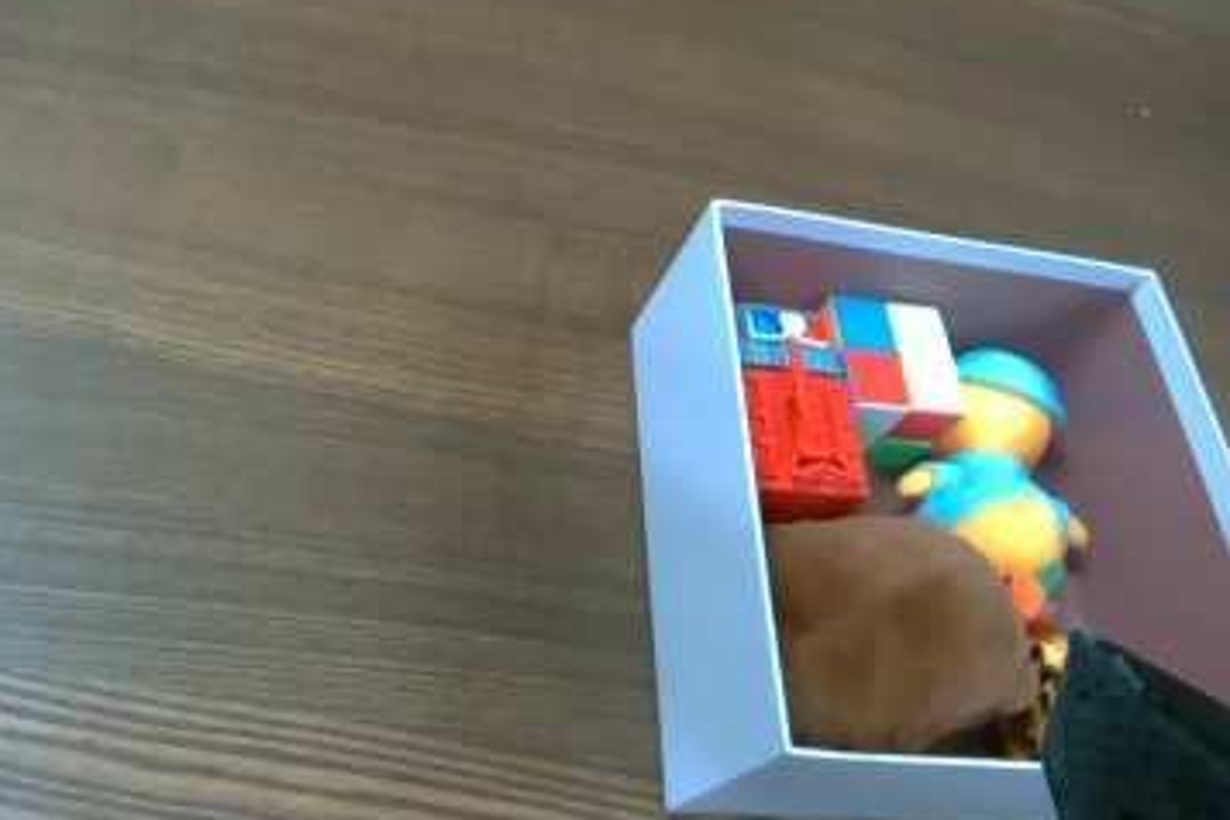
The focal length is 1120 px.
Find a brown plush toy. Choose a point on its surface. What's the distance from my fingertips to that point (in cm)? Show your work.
Where the fingertips would meet: at (507, 695), depth: about 9.5 cm
Brown plush toy: at (904, 642), depth: about 33.1 cm
Ahead = object depth - fingertip depth = 33.1 - 9.5 = 23.6 cm
Right of the fingertips: about 11.5 cm
Down from the fingertips: about 6.8 cm
Total distance = sqrt(ahead^2 + right^2 + down^2) = sqrt(23.6^2 + 11.5^2 + 6.8^2) = 27.1 cm
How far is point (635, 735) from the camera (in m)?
0.381
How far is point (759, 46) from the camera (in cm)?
59.9
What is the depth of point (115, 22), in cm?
49.8
